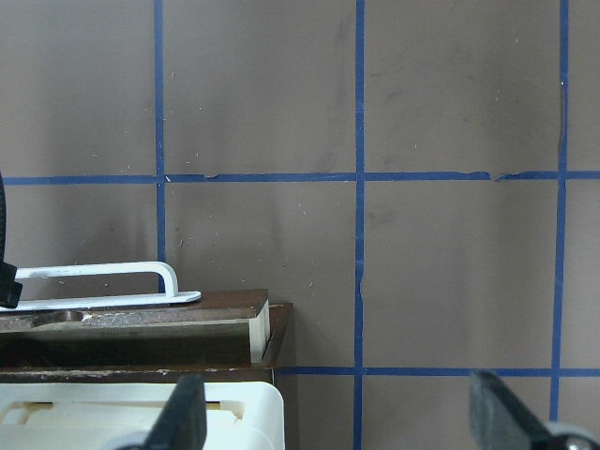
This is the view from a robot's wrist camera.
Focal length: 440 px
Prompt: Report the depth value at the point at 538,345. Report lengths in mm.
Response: 528 mm

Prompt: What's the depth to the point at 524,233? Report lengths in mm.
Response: 521 mm

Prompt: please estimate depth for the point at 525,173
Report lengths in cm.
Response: 51.7 cm

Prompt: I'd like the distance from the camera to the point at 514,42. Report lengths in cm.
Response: 50.9 cm

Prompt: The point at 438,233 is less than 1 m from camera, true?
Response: yes

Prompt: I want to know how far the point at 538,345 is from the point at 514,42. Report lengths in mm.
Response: 363 mm

